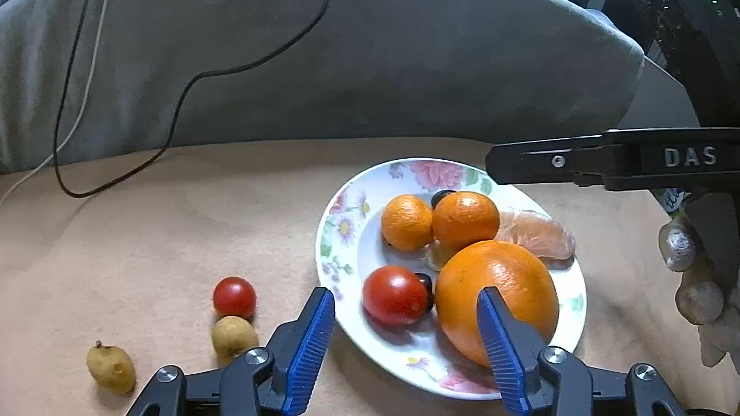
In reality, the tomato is 35 mm wide.
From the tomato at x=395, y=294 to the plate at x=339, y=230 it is 57 mm.
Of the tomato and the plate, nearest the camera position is the tomato.
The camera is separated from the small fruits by 147 mm.
